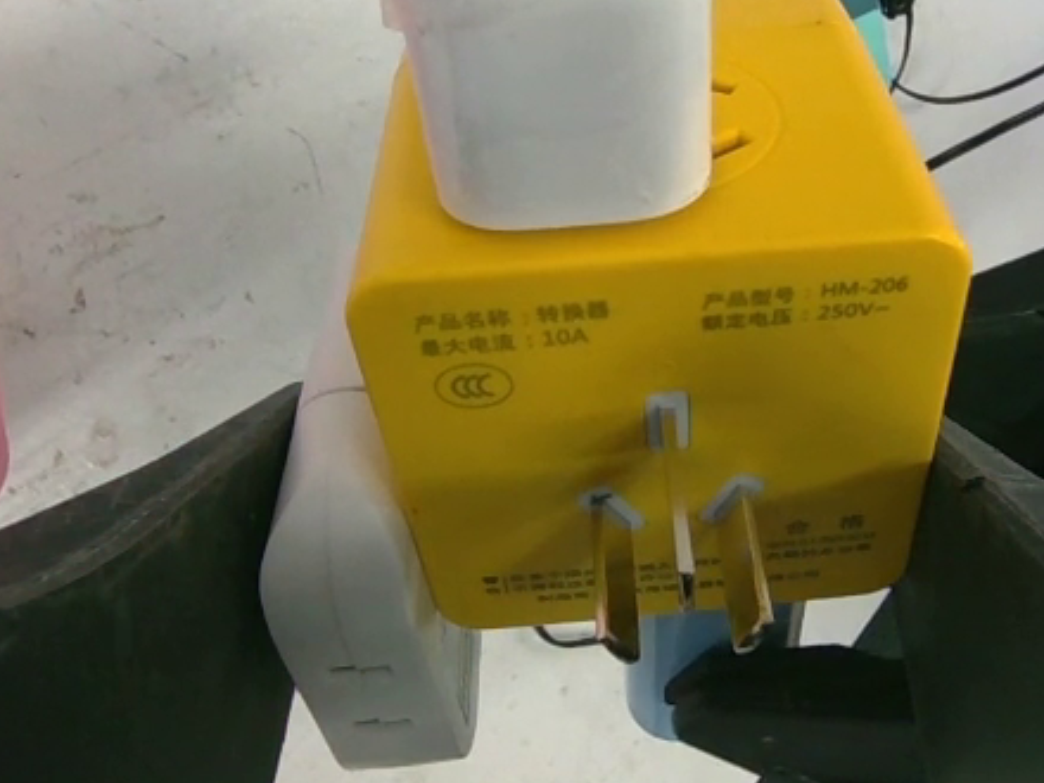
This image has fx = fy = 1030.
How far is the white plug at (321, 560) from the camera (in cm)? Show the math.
Physical span ≈ 1.6 cm
Opposite edges: (261, 586), (406, 526)
Span in the image = √((406 - 261)² + (586 - 526)²) = 157 px
Depth = focal length × physical span / span in the image = 1030 × 1.6 / 157 = 10.5 cm
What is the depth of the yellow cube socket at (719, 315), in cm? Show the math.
Physical span ≈ 5.7 cm
Opposite edges: (375, 407), (964, 251)
Span in the image = √((964 - 375)² + (407 - 251)²) = 609 px
Depth = focal length × physical span / span in the image = 1030 × 5.7 / 609 = 9.6 cm
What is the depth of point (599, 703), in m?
0.340
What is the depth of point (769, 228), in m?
0.093
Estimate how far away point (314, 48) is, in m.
0.262
